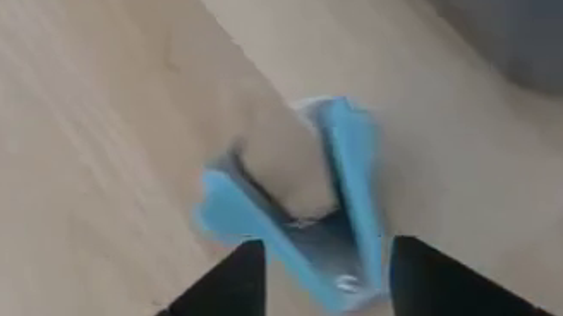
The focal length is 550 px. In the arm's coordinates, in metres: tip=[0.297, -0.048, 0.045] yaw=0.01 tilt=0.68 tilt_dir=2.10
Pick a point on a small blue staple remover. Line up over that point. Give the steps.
Small blue staple remover: pixel (359, 189)
Spot straight below the gripper: (372, 264)
Offset right in the image ≈ -0.001 m
Offset up in the image ≈ 0.020 m
Image right, in the arm's axes = (cos(yaw), sin(yaw)) = (cos(0.01), sin(0.01)) = (1.000, 0.010)
Image up, in the arm's axes = (-sin(yaw), cos(yaw)) = (-0.010, 1.000)
Move = offset right × image right + offset up × image up = -0.001 × (1.000, 0.010) + 0.020 × (-0.010, 1.000) = (-0.001, 0.020) m
New position = tip + move = (0.297, -0.048) + (-0.001, 0.020) = (0.296, -0.028) m
Length of the move = √((-0.001)² + 0.020²) = 0.02002 m
Lined up already (within 0.02 m)? 0.02002 ≥ 0.02, so no
